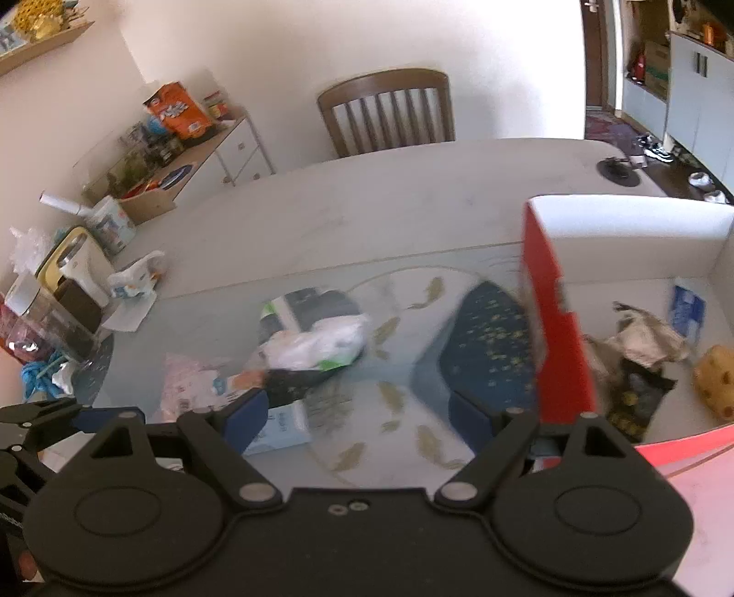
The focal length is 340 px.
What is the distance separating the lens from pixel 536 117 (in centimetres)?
101.7

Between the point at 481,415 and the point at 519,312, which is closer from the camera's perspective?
the point at 481,415

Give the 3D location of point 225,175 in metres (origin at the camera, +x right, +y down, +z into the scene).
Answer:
(-0.428, -0.442, 0.967)

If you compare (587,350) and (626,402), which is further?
(587,350)

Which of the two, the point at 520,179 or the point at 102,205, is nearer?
the point at 520,179

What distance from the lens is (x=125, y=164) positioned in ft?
2.631

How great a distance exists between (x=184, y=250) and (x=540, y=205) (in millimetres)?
579

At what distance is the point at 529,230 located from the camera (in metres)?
0.261

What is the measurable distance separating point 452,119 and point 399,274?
3.036 feet

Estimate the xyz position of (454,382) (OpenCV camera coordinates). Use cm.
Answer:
(8.4, 6.1, 29.1)

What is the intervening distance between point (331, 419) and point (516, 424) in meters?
0.238

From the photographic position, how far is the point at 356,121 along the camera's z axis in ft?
3.620

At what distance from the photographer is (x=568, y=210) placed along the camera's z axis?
249 millimetres

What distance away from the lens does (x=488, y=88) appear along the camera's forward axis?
97.2cm

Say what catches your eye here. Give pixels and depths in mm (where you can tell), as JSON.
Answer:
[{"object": "white bag", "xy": [321, 341], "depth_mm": 273}, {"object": "yellow toy", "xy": [715, 381]}, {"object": "red box wall", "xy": [554, 322], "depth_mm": 212}, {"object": "round fish-pattern mat", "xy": [395, 368], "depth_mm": 317}, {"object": "blue packet", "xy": [685, 312]}]

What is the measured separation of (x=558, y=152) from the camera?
47.4cm

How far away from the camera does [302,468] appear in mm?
276

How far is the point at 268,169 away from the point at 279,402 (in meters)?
1.209
